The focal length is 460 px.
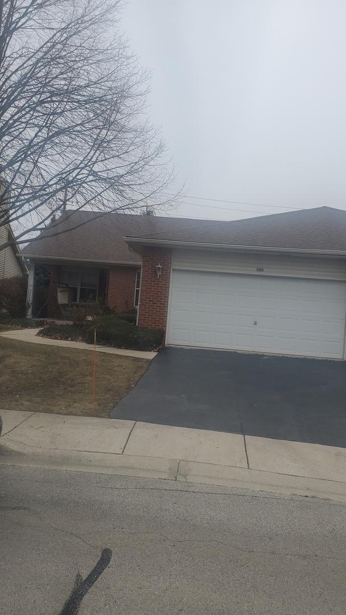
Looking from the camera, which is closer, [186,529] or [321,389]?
[186,529]

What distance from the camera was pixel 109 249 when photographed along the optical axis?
20328mm

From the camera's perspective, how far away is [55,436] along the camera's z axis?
6277 millimetres

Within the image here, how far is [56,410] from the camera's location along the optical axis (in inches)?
292

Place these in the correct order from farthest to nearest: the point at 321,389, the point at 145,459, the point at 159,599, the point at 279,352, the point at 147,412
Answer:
the point at 279,352 > the point at 321,389 > the point at 147,412 > the point at 145,459 > the point at 159,599

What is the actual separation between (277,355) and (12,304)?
37.4 feet

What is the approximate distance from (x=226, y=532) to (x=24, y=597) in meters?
1.77

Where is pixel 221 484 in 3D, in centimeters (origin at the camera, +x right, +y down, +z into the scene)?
(54, 198, 518)

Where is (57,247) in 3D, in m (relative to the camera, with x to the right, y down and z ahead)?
(-5.00, -2.60, 20.11)

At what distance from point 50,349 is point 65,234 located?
1079cm

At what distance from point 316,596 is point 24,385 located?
676 cm

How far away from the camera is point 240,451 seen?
6086 millimetres

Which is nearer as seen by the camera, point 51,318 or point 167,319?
point 167,319

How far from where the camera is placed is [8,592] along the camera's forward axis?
10.1 feet

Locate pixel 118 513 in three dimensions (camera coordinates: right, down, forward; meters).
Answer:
(-0.51, 1.92, 4.33)

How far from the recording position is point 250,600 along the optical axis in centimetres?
313

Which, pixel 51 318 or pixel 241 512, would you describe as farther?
pixel 51 318

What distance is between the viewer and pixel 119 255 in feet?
64.3

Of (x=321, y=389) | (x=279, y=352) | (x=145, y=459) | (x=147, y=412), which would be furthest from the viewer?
(x=279, y=352)

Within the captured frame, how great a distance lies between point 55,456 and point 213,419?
2.62 metres

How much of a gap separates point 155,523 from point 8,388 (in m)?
5.29

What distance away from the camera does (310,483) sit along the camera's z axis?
5297mm

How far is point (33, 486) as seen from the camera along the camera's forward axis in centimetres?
483
